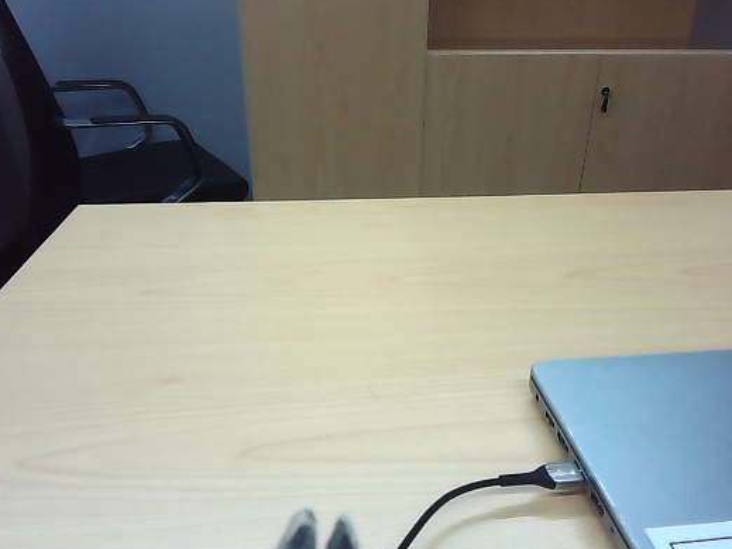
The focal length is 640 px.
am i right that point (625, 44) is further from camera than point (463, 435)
Yes.
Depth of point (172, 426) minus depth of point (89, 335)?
Approx. -93 mm.
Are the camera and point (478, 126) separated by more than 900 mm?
Yes.
